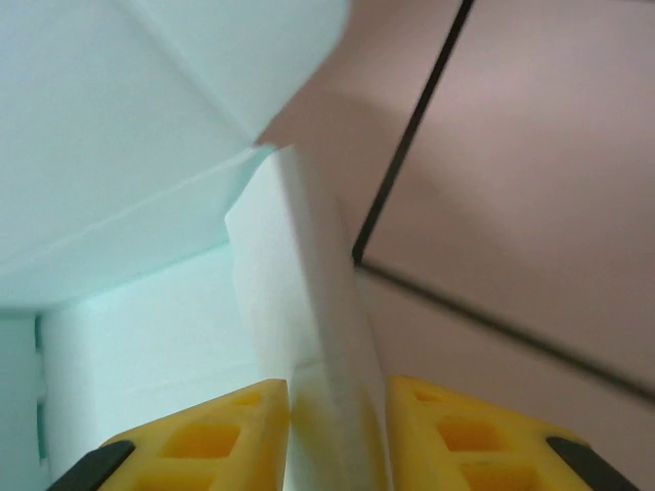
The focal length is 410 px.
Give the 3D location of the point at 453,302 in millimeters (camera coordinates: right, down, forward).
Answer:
(37, 15, 116)

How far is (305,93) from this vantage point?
145 millimetres

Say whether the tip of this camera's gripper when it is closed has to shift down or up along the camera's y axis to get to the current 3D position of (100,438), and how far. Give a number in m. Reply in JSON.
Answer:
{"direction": "down", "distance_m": 0.039}

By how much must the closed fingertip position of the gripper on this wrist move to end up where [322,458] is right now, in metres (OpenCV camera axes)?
(-0.003, 0.015, 0.002)

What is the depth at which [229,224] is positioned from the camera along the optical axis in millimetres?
143

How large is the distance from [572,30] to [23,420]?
24.1cm

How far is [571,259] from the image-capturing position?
0.350 ft

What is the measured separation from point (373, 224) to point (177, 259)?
0.077 m

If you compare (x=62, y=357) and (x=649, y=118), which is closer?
(x=649, y=118)

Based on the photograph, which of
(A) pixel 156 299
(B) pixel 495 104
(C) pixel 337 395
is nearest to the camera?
(C) pixel 337 395

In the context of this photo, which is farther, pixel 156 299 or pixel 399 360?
pixel 156 299

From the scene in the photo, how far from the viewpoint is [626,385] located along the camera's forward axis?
9.9 centimetres

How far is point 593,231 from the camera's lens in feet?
0.347

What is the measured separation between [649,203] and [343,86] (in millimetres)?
96

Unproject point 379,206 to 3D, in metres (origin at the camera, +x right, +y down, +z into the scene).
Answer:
(0.017, -0.014, 0.129)

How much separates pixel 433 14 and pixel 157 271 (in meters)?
0.135

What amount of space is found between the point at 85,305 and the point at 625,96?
203mm

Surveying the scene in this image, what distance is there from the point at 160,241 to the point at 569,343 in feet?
0.457

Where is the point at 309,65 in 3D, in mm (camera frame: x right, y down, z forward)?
(-6, -67, 147)

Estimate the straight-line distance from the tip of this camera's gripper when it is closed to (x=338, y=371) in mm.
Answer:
6

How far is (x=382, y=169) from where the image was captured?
0.130 m

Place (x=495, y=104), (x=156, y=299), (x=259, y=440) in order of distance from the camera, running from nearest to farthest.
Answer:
(x=259, y=440), (x=495, y=104), (x=156, y=299)

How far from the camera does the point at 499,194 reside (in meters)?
0.116

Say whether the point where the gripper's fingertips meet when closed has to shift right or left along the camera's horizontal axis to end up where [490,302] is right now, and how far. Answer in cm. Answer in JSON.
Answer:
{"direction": "right", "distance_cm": 4.4}

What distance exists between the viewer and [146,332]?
0.510 ft

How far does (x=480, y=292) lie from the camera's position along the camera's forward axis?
0.114 meters
